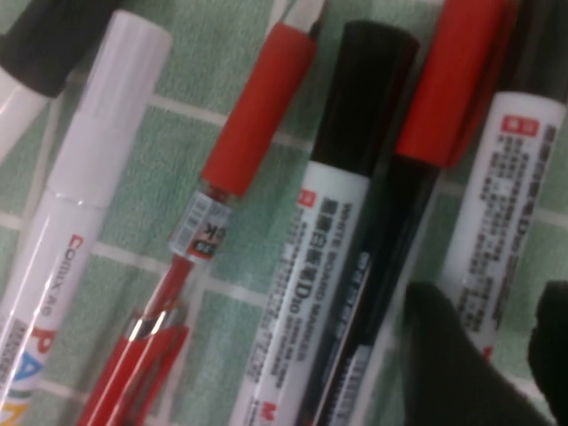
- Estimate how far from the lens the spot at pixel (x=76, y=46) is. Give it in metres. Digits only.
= 0.143
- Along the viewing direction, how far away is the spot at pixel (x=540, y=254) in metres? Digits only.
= 0.142
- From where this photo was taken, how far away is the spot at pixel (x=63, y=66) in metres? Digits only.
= 0.143
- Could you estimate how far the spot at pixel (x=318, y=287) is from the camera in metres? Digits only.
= 0.135
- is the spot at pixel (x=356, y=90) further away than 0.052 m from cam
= Yep
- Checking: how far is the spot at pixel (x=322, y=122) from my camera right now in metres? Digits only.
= 0.130
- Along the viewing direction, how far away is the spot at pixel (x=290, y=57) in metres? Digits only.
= 0.132
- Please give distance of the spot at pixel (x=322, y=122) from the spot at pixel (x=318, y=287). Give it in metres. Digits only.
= 0.041
